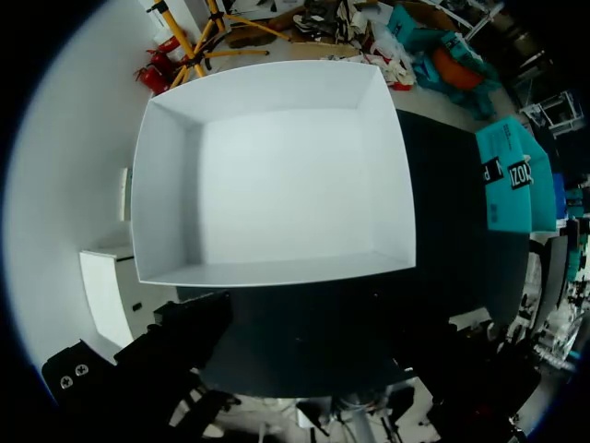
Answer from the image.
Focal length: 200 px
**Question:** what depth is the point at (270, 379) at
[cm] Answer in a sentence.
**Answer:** The distance from the camera to the point at (270, 379) is 34.7 centimeters.

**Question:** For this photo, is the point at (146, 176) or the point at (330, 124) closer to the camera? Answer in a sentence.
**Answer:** When the point at (146, 176) and the point at (330, 124) are compared by distance to the camera, the closer is the point at (146, 176).

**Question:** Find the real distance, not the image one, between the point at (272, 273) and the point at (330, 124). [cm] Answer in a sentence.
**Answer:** The Euclidean distance from the point at (272, 273) to the point at (330, 124) measures 29.0 centimeters.

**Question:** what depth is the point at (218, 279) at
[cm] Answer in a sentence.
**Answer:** In camera coordinates, the point at (218, 279) has a depth of 23.5 centimeters.

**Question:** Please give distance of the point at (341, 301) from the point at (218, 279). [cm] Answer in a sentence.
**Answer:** The distance separating the point at (341, 301) and the point at (218, 279) is roughly 22.8 centimeters.

